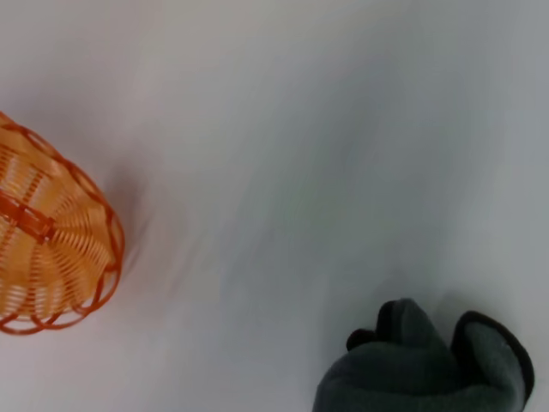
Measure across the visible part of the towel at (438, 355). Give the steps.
Actual size: about 8.8 cm
Opposite edges: (344, 355), (527, 355)
Apparent size = 527 - 344 = 183 px
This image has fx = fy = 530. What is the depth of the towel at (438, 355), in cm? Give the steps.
Depth = focal length * actual size / apparent size = 530 * 8.8 / 183 = 25.5 cm
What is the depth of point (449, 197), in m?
0.305
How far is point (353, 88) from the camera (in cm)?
31.4
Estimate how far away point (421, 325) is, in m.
0.271
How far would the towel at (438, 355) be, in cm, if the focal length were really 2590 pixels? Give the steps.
Depth = focal length * actual size / apparent size = 2590 * 8.8 / 183 = 124.5 cm
